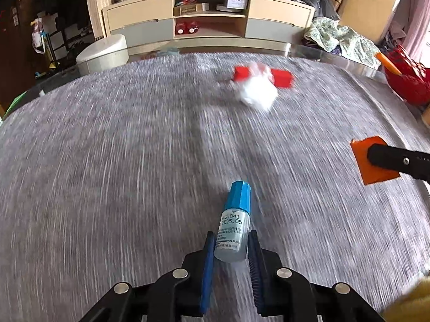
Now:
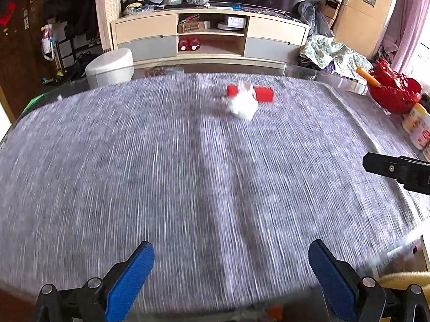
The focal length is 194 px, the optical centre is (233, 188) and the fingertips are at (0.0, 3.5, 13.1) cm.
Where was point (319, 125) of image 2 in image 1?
[347, 119]
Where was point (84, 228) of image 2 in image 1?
[60, 272]
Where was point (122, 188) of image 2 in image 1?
[99, 217]
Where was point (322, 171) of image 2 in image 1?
[358, 182]
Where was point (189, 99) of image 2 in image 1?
[185, 85]
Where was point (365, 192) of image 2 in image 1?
[401, 206]
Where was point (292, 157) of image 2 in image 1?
[324, 164]
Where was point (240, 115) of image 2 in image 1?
[255, 105]
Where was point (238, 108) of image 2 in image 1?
[252, 96]
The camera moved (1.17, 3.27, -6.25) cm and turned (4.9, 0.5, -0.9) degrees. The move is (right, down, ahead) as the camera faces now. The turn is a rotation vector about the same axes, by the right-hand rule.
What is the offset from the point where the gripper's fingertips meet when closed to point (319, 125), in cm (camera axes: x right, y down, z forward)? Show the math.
In image 1: (347, 119)
Lens distortion: too large to triangulate
Depth ≈ 29.4 cm
Right of the camera ≈ 14.7 cm
Down from the camera ≈ -10.7 cm
From the fingertips = (right, down, depth) - fingertips = (14.7, -10.7, 29.4) - (0.0, 3.5, 13.1) = (14.7, -14.2, 16.3) cm
Would the fingertips close on that exact spot? no
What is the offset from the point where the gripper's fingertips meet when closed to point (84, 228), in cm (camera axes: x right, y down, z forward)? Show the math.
In image 1: (60, 272)
Lens distortion: too large to triangulate
Depth ≈ 15.5 cm
Right of the camera ≈ -15.5 cm
Down from the camera ≈ 4.2 cm
From the fingertips = (right, down, depth) - fingertips = (-15.5, 4.2, 15.5) - (0.0, 3.5, 13.1) = (-15.5, 0.7, 2.4) cm
Would the fingertips close on that exact spot? no
